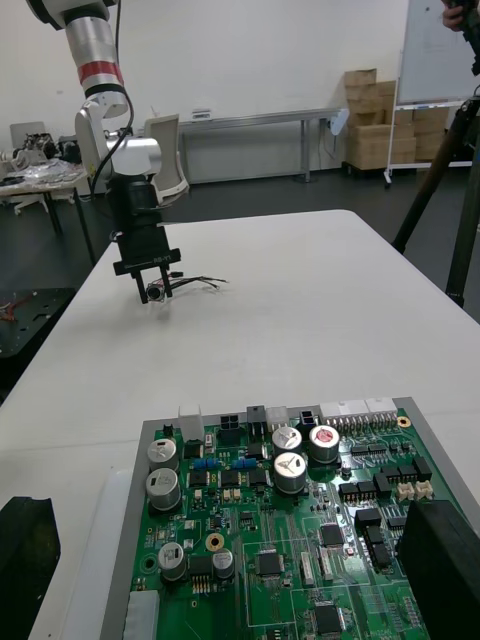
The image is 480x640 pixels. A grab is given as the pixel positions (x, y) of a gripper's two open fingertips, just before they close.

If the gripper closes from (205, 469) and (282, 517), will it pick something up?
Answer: No

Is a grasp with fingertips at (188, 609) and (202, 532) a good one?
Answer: Yes

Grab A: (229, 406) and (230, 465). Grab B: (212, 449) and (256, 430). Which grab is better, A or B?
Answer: A

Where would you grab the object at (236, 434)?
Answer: [[229, 401], [233, 473]]

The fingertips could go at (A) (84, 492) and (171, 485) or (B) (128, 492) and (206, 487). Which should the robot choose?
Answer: B

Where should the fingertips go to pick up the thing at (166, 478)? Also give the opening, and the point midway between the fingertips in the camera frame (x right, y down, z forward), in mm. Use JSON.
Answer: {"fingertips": [[121, 499], [210, 491]], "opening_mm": 51, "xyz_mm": [-38, 98, 221]}

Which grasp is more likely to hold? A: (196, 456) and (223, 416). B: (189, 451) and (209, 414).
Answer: B

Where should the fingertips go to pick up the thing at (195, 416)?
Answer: [[185, 452], [210, 413]]

